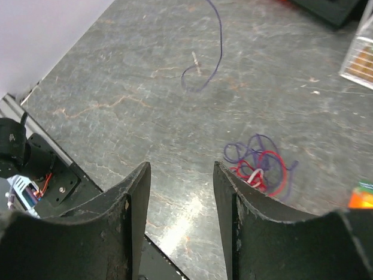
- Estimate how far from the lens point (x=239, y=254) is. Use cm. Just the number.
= 8.3
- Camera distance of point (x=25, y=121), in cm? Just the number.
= 52.4
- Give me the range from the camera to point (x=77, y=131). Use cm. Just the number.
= 50.8
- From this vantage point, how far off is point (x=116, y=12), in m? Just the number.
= 0.638
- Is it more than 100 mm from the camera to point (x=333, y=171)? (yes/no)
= Yes
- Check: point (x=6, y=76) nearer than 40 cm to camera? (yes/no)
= No
